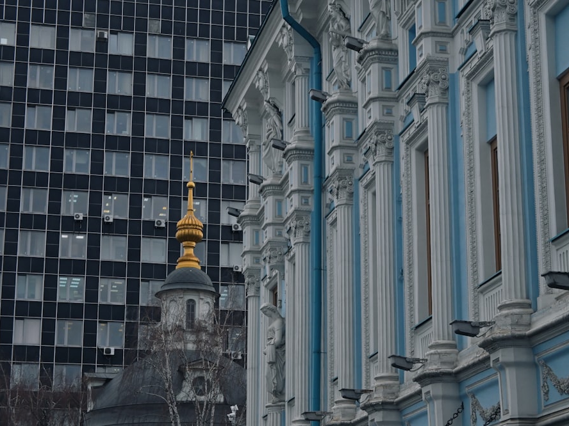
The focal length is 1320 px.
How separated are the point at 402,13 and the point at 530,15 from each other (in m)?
5.37

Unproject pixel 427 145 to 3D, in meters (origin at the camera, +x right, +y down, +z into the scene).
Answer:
(2.06, -0.98, 19.07)

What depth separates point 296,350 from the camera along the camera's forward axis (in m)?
24.8

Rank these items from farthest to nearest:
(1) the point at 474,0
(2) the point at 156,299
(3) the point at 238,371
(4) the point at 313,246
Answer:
(2) the point at 156,299 > (3) the point at 238,371 > (4) the point at 313,246 > (1) the point at 474,0

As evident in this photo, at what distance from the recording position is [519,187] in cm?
1497

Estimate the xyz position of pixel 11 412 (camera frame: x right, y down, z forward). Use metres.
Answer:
(-13.17, 9.64, 64.05)

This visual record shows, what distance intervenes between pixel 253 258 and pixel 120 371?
43.5 m

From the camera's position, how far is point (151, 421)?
6079cm

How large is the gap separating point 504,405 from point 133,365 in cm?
4257

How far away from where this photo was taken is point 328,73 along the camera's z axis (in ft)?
82.9

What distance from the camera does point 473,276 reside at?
54.5ft

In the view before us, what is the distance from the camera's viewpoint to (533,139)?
14.9m

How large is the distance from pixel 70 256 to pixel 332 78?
2237 inches

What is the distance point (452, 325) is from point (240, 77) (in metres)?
16.3

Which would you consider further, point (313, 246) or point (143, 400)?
point (143, 400)

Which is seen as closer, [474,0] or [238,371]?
[474,0]

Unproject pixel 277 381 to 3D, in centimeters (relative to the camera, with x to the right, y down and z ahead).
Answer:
(-15, 342, 2683)

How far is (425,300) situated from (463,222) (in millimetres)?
1884

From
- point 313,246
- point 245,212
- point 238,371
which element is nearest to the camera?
point 313,246

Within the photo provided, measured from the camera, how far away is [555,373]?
46.3ft

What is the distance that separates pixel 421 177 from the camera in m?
19.2

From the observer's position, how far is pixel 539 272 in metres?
14.5

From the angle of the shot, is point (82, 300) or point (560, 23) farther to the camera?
point (82, 300)
